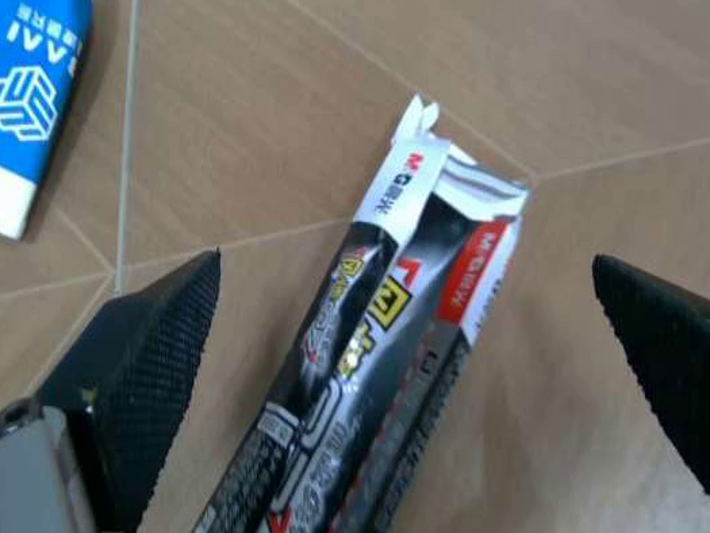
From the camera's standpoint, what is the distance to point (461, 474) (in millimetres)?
189

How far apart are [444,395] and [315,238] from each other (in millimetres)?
87

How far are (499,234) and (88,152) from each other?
229 millimetres

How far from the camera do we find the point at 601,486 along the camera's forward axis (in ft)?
0.601

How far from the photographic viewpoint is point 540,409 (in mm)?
193

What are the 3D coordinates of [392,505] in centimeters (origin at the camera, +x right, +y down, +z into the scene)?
(1.5, 7.1, 17.3)

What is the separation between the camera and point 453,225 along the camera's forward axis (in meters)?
0.195

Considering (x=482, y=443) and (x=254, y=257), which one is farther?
(x=254, y=257)

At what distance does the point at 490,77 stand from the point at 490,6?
0.039m

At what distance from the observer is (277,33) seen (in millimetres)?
261

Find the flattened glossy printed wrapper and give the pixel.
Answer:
(384, 411)

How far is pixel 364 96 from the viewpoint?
0.798 feet

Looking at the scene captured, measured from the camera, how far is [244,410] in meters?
0.204

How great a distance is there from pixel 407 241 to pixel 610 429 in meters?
0.108

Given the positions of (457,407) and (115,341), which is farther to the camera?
(457,407)

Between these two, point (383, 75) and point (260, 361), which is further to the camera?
point (383, 75)

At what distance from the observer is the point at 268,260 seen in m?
0.223

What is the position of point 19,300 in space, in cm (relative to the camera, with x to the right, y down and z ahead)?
(-17.6, 1.4, 22.9)
